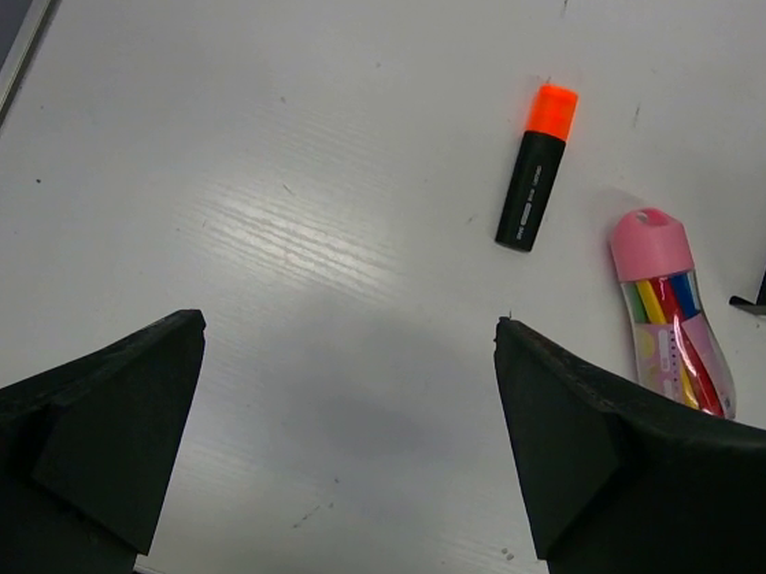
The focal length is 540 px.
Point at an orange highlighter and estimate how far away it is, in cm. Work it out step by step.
Location: (551, 118)
Edges: (511, 246), (560, 88)
Size in the image = sqrt((560 - 511)^2 + (246 - 88)^2) = 165 px
Physical size: about 10.4 cm
Depth = focal length * physical size / size in the image = 540 * 10.4 / 165 = 34.0 cm
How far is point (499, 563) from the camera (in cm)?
33.4
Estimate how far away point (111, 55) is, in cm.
33.2
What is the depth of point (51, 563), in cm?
8.2
